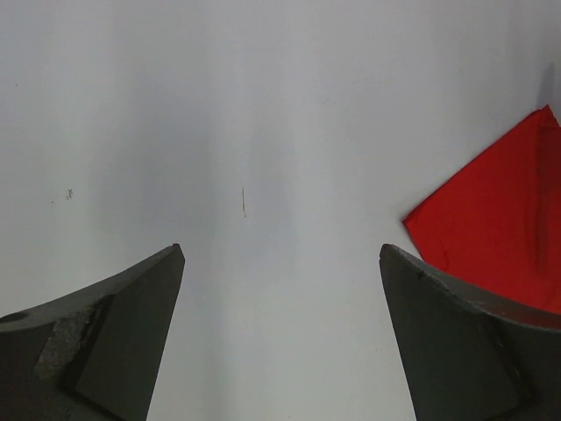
> The spot at pixel <183, 276> and the spot at pixel <531, 37>: which is further from the camera?
spot at pixel <531, 37>
> How much distance lies between the spot at pixel <543, 278> and the spot at pixel <531, 37>, point to point, in centimetres?
24.2
> Can you tell me which is farther away, the spot at pixel <124, 291> or the spot at pixel <314, 17>?
spot at pixel <314, 17>
> I want to know how far the spot at pixel <543, 278> is from the camera. Report lengths in centimetres.
33.7
> Checking: how far is the spot at pixel <183, 276> from the spot at pixel <124, 291>, in centimetres?
19.1
